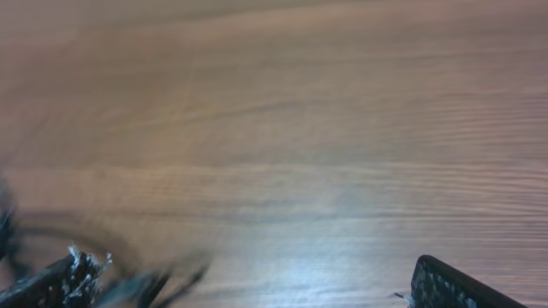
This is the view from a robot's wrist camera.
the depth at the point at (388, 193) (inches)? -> The point at (388, 193) sits about 16.8in away.
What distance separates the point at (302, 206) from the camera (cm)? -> The point at (302, 206) sits about 43.3cm away.
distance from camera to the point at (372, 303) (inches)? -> The camera is 14.3in from the point at (372, 303).
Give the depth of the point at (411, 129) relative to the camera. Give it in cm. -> 47.3cm or so.
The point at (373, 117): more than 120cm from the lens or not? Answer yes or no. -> No
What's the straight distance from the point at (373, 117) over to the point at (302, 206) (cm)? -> They're about 17.9cm apart.
